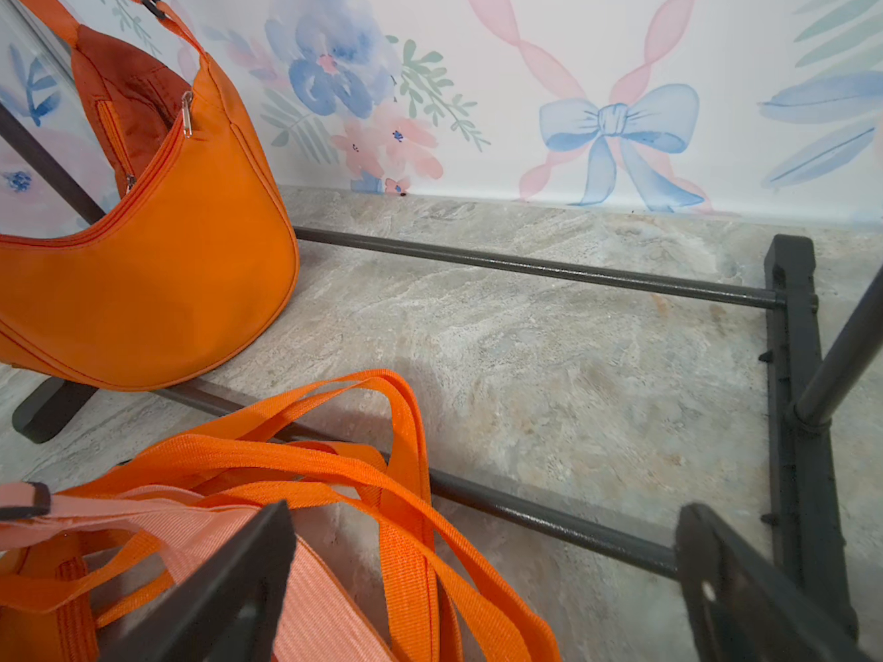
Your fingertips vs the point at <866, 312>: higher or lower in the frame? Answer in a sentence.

In the frame, the fingertips appear lower than the point at <866, 312>.

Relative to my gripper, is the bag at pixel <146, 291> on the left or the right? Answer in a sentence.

It's left for the bag at pixel <146, 291>.

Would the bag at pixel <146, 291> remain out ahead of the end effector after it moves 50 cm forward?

no

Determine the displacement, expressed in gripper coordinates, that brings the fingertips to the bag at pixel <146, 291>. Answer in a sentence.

It's 28.4 cm to the left, 8.5 cm down and 25.5 cm forward.

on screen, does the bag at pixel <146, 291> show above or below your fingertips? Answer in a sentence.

In the 2D image, the bag at pixel <146, 291> is above the fingertips.

